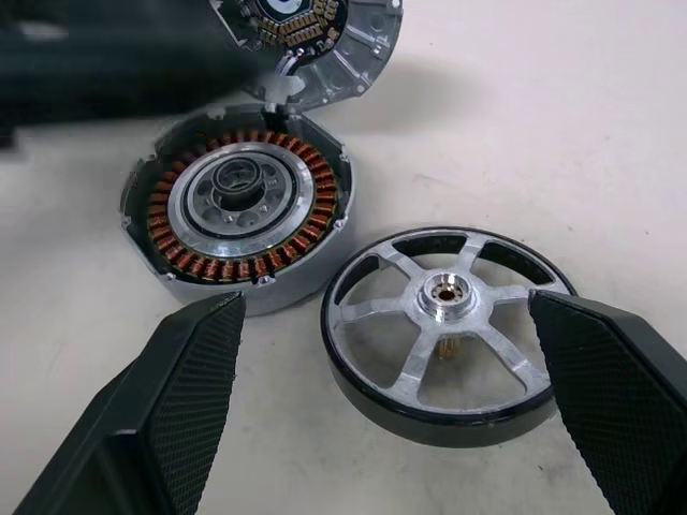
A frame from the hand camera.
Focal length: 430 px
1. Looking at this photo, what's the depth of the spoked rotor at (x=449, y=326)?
Depth: 13.2 cm.
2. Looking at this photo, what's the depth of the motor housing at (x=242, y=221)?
Depth: 16.7 cm.
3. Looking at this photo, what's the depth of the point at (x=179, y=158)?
Depth: 18.6 cm.
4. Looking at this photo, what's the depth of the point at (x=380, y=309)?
Depth: 14.0 cm.
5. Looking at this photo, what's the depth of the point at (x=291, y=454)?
Depth: 13.8 cm.
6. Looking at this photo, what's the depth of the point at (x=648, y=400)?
Depth: 6.3 cm.
